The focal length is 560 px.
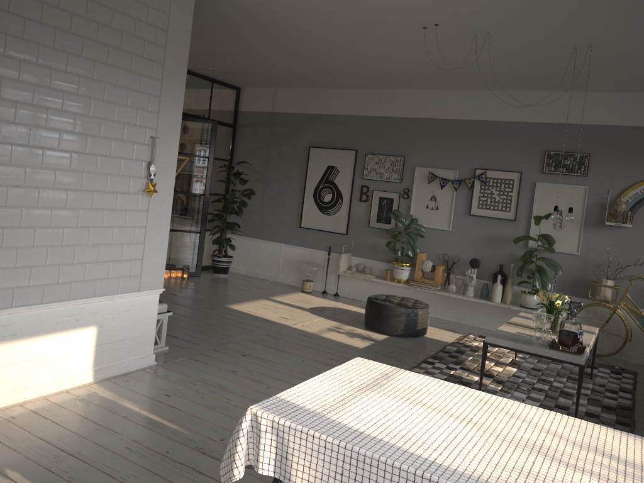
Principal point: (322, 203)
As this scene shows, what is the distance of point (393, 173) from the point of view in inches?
303

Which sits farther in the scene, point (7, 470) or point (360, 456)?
point (7, 470)

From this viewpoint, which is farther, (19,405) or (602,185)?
(602,185)

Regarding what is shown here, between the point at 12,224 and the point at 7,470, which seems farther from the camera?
the point at 12,224

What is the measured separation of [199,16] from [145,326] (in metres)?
2.91

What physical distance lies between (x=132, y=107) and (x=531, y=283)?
4915 millimetres

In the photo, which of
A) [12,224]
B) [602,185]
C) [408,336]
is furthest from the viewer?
[602,185]

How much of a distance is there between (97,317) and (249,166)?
5350 mm

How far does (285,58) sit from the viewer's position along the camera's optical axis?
21.7ft

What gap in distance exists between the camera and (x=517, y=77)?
244 inches

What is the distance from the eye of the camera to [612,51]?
191 inches

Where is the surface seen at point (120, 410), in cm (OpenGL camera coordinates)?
(-125, -128, -345)

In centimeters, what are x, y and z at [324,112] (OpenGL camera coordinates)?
(4, 135, -832)

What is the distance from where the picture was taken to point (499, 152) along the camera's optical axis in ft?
23.0

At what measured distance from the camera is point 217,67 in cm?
767

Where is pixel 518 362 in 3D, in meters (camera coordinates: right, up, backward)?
(1.95, -1.58, -5.52)

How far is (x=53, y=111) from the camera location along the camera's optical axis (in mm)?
3362

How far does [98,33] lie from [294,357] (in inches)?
119

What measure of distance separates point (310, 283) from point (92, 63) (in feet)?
16.6

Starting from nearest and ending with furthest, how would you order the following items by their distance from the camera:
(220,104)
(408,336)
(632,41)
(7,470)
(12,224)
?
(7,470)
(12,224)
(632,41)
(408,336)
(220,104)

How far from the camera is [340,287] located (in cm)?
808

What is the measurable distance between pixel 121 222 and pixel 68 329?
78 centimetres

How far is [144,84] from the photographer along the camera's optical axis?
3.93m
